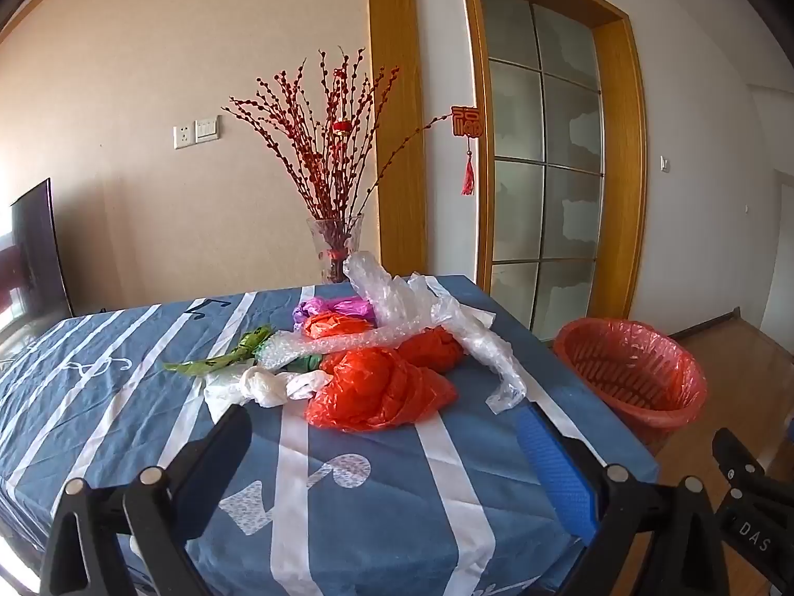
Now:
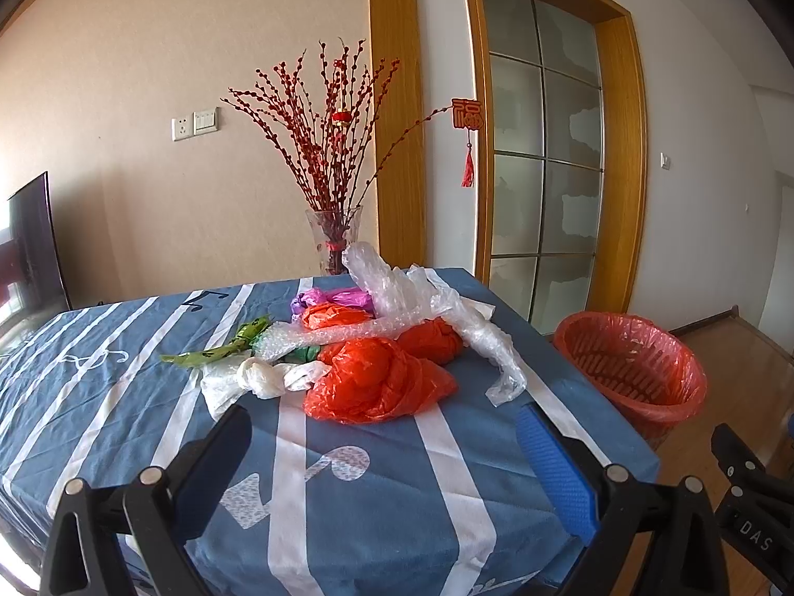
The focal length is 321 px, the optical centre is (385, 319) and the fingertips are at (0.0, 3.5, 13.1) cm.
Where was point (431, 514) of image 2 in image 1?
[430, 520]
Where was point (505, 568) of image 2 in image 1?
[505, 573]
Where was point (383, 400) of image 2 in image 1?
[383, 408]
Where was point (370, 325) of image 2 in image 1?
[371, 334]
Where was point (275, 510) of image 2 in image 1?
[277, 517]
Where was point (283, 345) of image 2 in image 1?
[285, 354]
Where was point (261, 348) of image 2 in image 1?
[263, 357]
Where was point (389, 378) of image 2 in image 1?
[390, 387]
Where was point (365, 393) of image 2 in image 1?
[366, 402]
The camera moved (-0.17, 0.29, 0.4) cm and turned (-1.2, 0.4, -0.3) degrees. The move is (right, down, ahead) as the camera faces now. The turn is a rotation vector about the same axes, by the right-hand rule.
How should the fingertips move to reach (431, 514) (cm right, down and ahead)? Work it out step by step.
Match in image 1: (430, 520)
Lens distortion: too large to triangulate
Depth by eye ≈ 20.2 cm
Right of the camera ≈ 3.4 cm
Down from the camera ≈ 14.2 cm
From the fingertips = (right, down, depth) − fingertips = (3.4, 14.2, 20.2) − (0.0, 3.5, 13.1) = (3.4, 10.7, 7.1) cm
If I closed now, would that point be between the fingertips? no
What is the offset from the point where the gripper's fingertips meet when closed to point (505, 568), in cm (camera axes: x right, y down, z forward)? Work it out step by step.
Match in image 1: (505, 573)
Lens distortion: too large to triangulate
Depth by eye ≈ 19.0 cm
Right of the camera ≈ 9.9 cm
Down from the camera ≈ 20.4 cm
From the fingertips = (right, down, depth) − fingertips = (9.9, 20.4, 19.0) − (0.0, 3.5, 13.1) = (9.9, 16.9, 5.9) cm
If I closed now, would that point be between the fingertips? no
